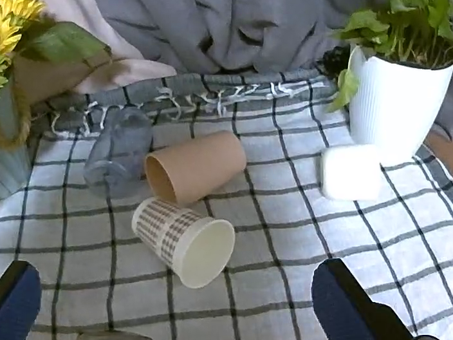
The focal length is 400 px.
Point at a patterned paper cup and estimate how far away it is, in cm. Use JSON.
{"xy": [196, 245], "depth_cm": 35.9}
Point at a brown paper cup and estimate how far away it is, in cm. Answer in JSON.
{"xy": [182, 172], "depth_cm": 43.6}
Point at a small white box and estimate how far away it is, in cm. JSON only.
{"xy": [350, 170], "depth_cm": 41.8}
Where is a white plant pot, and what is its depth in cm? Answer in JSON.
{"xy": [396, 103], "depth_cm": 41.8}
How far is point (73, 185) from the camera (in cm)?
52.8
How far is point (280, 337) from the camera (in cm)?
33.5
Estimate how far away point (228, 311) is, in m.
0.36
